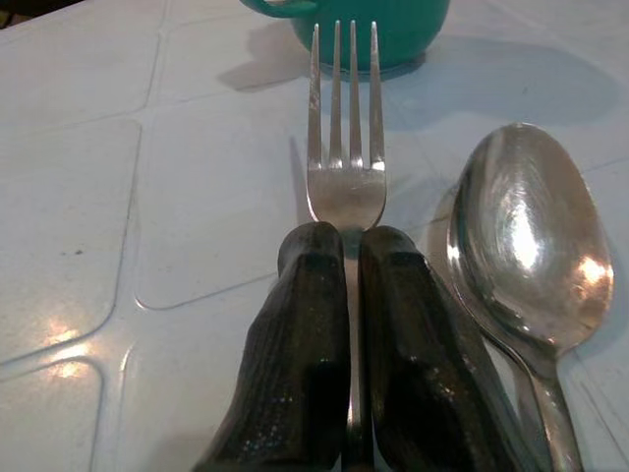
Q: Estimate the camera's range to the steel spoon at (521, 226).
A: approximately 10.1 centimetres
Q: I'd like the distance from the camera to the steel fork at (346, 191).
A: approximately 12.6 centimetres
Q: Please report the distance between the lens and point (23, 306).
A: approximately 10.8 centimetres
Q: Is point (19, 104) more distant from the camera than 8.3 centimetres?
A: yes
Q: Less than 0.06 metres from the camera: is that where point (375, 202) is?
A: no
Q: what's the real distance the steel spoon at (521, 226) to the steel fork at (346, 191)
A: approximately 5.1 centimetres
